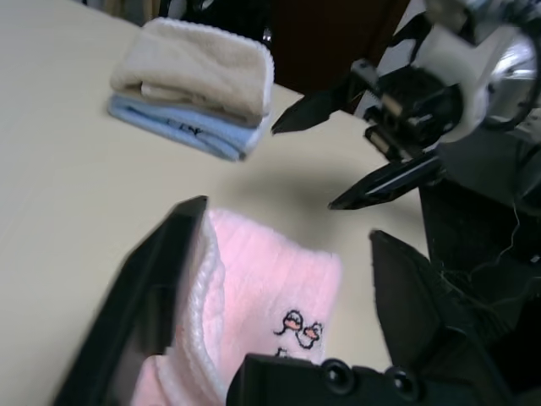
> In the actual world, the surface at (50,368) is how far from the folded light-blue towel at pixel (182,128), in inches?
~9.8 in.
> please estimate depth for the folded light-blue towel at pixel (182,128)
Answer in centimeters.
~36.2 cm.
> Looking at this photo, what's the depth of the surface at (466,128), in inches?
~9.3 in.
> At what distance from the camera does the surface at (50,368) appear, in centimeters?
~18.6 cm.
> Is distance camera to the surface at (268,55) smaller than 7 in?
No.
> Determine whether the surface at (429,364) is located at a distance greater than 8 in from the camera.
No.
